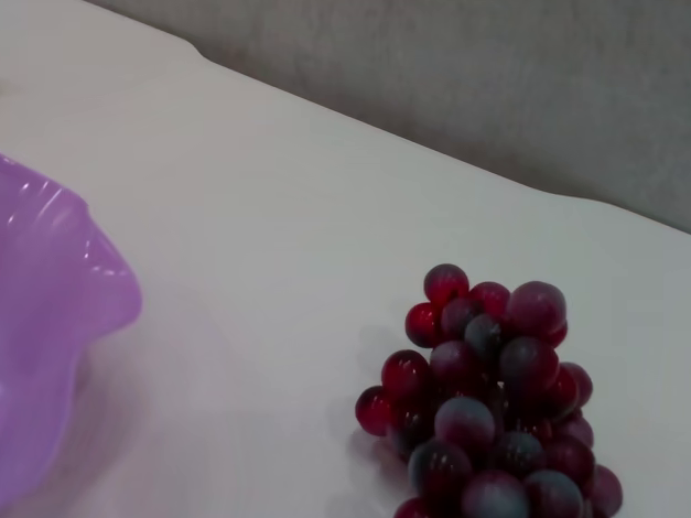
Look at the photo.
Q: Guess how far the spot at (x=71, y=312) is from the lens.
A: approximately 23.1 cm
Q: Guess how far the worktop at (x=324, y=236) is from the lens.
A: approximately 38.5 cm
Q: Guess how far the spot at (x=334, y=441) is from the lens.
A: approximately 26.0 cm
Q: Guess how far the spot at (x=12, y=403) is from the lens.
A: approximately 24.0 cm
